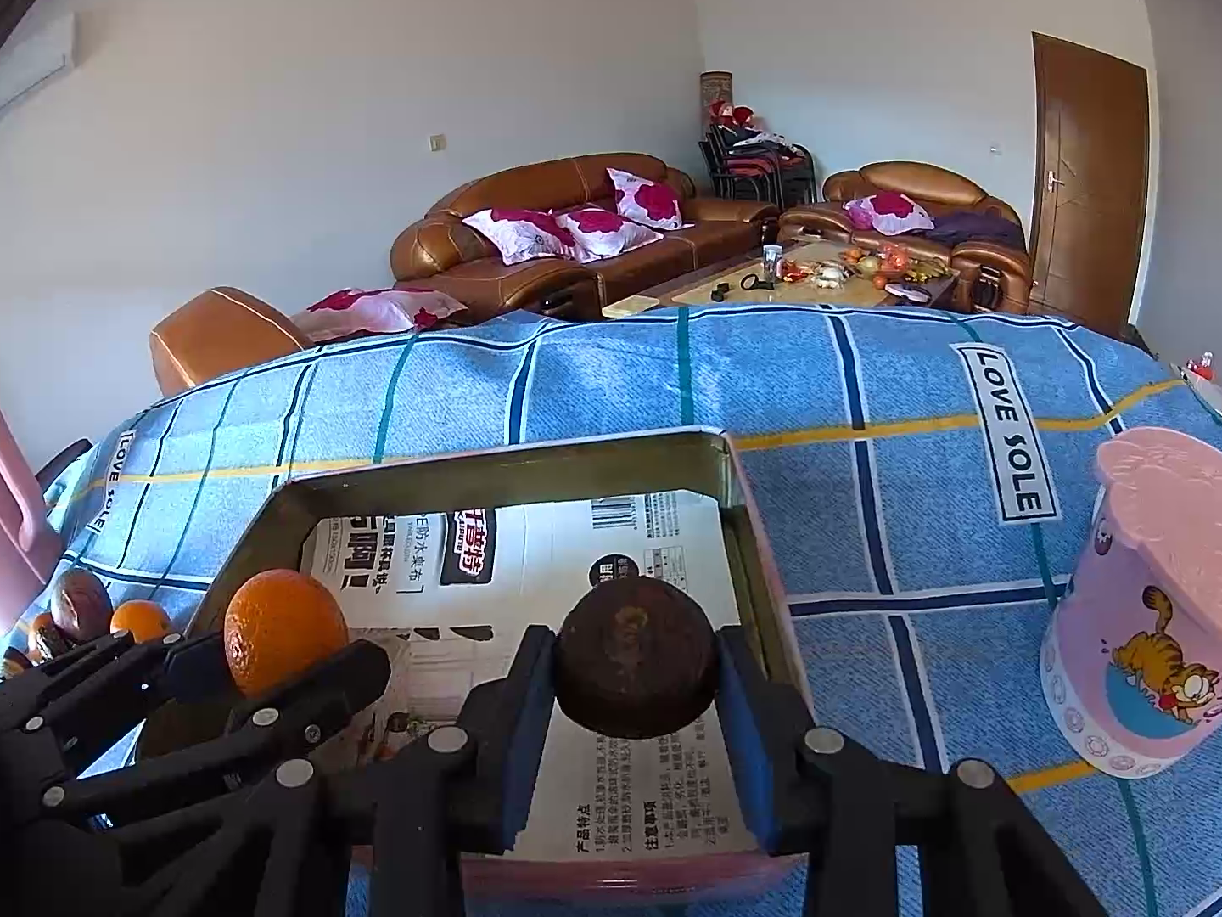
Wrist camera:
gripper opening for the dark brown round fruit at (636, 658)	3 cm.
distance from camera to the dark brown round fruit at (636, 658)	10 cm.
